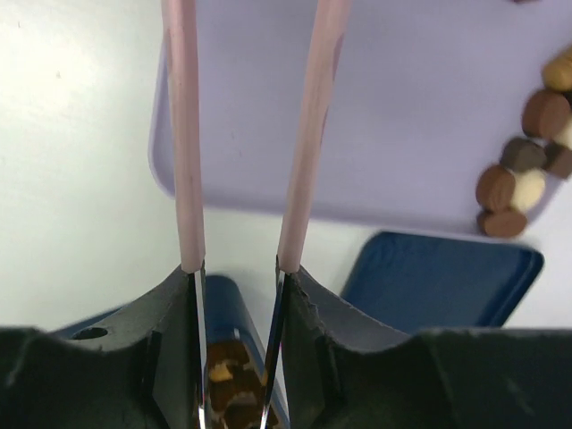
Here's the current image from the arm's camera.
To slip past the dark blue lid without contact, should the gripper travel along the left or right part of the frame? Left
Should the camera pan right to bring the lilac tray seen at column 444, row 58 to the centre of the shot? Yes
